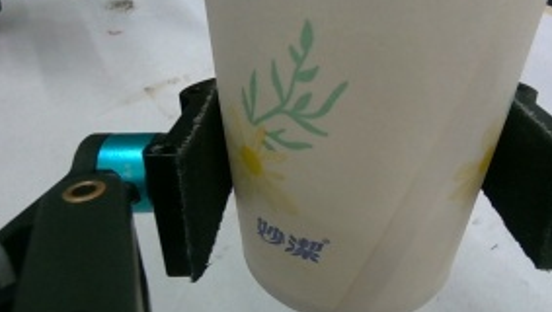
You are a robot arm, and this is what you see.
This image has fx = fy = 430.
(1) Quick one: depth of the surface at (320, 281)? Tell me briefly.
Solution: The surface at (320, 281) is at a depth of 8.9 cm.
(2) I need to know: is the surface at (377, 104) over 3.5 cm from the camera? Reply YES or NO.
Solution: YES
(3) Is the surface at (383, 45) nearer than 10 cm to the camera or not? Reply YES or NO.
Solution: YES
